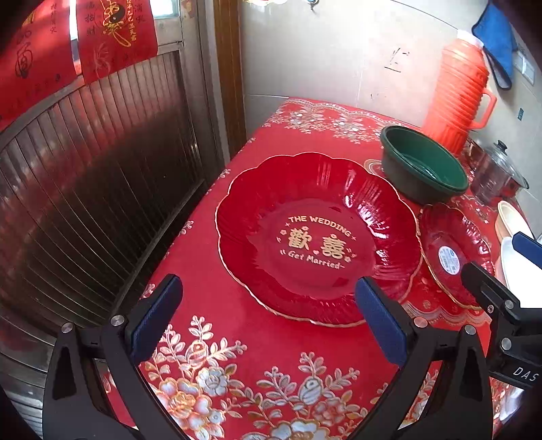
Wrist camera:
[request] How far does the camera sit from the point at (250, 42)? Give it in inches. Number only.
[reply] 18
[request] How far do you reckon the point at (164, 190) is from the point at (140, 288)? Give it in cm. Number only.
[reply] 26
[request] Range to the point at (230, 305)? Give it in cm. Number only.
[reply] 18
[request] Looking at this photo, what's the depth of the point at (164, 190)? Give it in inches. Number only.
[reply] 19
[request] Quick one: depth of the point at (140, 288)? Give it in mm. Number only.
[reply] 436
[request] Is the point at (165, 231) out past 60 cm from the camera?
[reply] no
